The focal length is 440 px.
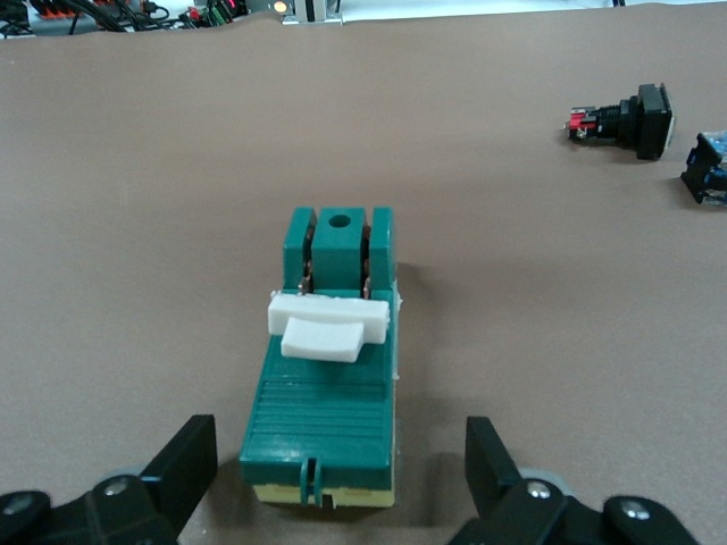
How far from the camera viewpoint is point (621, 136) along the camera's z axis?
0.30 metres

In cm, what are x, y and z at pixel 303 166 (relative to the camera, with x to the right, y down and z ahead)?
(-4.4, -7.7, 30.6)

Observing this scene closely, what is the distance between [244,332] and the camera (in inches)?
7.70

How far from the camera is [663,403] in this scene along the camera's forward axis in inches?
6.33

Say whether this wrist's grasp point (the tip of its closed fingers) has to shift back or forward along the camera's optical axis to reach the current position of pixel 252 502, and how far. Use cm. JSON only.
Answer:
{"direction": "back", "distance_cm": 2.3}

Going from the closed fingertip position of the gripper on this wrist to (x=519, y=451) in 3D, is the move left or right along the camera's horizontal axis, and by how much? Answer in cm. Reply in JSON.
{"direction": "right", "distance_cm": 6.3}

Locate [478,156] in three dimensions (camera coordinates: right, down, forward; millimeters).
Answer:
(78, -85, 307)

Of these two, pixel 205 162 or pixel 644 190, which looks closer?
pixel 644 190

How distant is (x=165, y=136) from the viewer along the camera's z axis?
35.2cm

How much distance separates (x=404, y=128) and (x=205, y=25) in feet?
1.56

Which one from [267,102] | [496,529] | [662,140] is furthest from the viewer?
[267,102]

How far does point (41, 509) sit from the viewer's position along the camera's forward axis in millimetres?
99

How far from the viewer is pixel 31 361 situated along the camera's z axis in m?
0.19

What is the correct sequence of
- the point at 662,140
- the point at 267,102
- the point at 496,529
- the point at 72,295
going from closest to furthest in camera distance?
the point at 496,529
the point at 72,295
the point at 662,140
the point at 267,102

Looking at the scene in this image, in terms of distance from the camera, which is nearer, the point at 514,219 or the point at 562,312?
the point at 562,312

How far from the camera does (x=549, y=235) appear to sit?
0.24 m

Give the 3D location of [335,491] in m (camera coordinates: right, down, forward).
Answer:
(-0.009, 0.064, 0.131)

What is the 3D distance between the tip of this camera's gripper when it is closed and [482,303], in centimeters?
8.9

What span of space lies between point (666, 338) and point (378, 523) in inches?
5.51

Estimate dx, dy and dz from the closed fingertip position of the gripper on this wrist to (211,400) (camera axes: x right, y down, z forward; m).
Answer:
(-0.050, -0.015, 0.006)

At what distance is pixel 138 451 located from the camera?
156 mm

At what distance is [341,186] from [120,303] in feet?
0.47

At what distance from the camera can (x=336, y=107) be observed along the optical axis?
38.0cm

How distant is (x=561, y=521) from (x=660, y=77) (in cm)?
44.7

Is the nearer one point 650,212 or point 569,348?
point 569,348

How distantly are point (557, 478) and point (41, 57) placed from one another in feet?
2.27

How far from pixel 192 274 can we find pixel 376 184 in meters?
0.13
